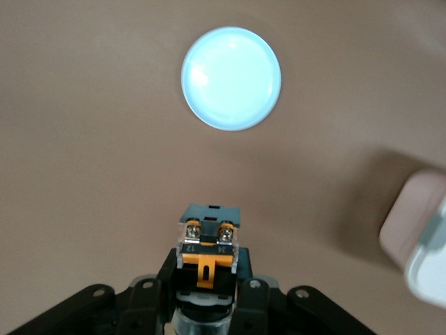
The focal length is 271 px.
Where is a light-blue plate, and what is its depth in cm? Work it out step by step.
Pixel: (231, 78)
Edges: (195, 42), (267, 115)
Apparent size = √((267 - 195)² + (115 - 42)²) = 103 px
Real size ≈ 19.1 cm
Depth = focal length × real size / apparent size = 271 × 19.1 / 103 = 50.3 cm
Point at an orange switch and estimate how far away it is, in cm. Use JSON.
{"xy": [207, 252], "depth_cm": 12.8}
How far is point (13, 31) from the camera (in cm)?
50.0
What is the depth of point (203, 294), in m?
0.129
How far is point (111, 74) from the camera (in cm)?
52.0
